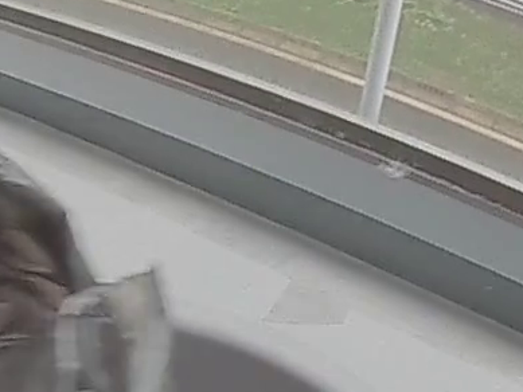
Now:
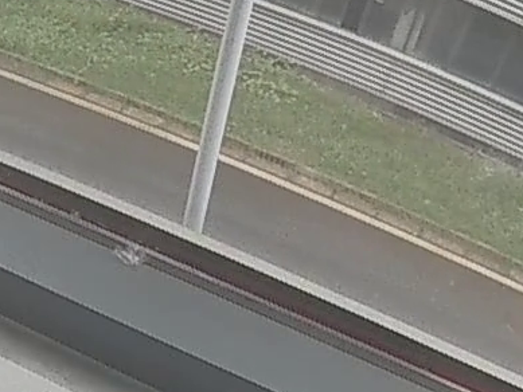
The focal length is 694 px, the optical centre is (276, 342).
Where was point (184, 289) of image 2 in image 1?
[437, 194]
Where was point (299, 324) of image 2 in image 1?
out of view
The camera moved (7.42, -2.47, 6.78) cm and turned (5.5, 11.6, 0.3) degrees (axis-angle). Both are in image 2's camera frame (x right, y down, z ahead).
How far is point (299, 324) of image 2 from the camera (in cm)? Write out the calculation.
In image 1: out of view, so can't triangulate
Estimated depth ≈ 45.6 cm
